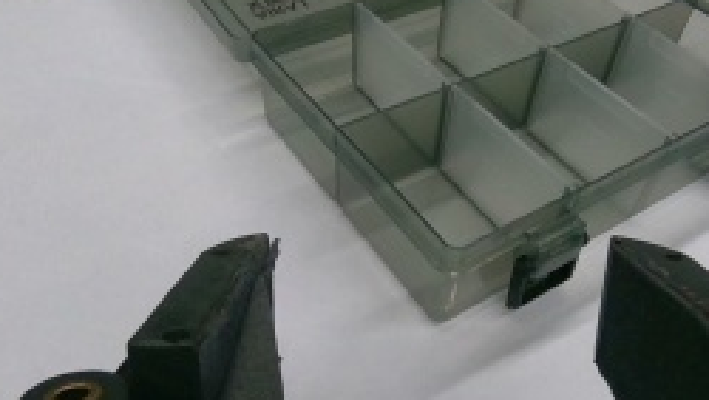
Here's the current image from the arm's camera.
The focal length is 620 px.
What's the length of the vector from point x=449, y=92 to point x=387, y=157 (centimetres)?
3.3 centimetres
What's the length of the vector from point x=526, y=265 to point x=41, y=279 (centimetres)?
16.3 centimetres
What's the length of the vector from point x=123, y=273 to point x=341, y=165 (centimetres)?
8.5 centimetres
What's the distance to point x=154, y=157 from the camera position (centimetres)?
25.7 centimetres
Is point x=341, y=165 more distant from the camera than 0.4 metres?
nope
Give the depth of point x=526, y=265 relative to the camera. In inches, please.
7.4 inches
